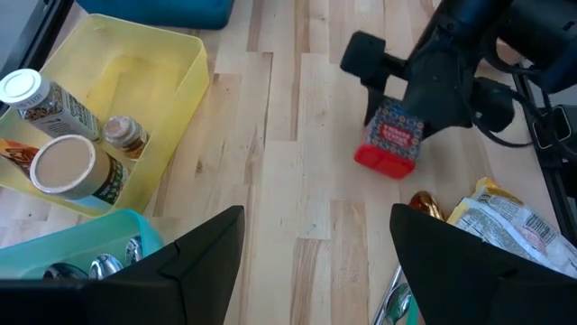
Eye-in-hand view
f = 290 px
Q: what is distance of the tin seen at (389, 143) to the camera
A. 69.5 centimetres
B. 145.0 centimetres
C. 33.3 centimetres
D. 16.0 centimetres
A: C.
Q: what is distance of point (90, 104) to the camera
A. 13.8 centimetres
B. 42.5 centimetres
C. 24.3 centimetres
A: B.
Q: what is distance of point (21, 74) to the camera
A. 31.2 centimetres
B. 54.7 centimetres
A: A.
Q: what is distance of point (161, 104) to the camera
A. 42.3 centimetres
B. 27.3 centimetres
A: A.
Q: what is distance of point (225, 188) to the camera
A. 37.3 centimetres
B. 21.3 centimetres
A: A.
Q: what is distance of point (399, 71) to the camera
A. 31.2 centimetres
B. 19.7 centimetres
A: A.
